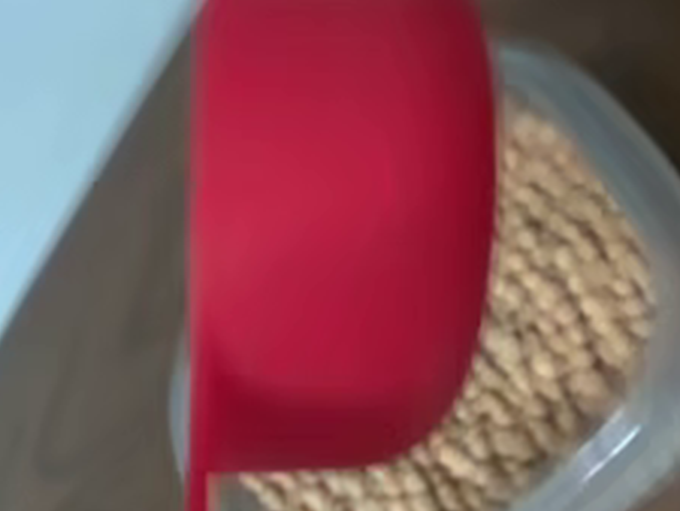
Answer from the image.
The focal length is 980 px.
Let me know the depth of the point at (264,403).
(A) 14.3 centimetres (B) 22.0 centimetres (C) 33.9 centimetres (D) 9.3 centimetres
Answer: D
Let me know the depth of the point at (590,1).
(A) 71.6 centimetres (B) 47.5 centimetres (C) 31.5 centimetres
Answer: C
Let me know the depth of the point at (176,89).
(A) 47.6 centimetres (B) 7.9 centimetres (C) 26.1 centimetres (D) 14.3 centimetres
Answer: A
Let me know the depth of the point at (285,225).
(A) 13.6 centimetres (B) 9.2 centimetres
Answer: B
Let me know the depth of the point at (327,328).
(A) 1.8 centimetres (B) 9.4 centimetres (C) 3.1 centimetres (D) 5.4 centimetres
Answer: B
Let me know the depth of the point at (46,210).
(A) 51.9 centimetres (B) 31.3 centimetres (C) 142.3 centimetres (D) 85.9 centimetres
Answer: A
